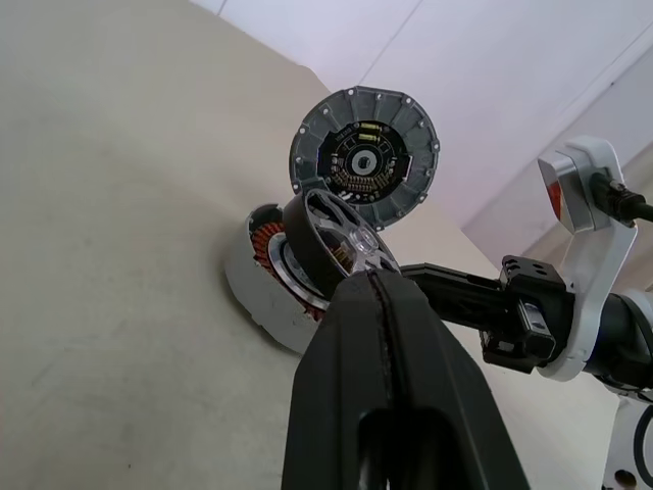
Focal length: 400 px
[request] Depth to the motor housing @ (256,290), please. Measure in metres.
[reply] 0.194 metres
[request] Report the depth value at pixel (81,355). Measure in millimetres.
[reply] 135 millimetres
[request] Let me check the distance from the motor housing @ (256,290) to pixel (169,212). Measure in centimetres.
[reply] 7.3 centimetres
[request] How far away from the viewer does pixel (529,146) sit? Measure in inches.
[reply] 38.5 inches
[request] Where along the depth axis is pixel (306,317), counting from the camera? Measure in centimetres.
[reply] 18.8 centimetres
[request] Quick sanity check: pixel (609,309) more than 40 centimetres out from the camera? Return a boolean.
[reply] False
